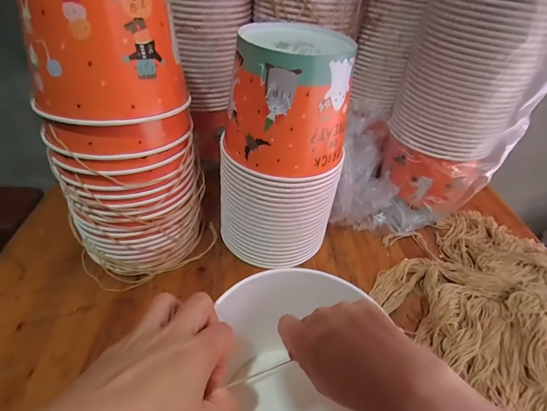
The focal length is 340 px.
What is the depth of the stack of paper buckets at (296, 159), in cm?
44.4
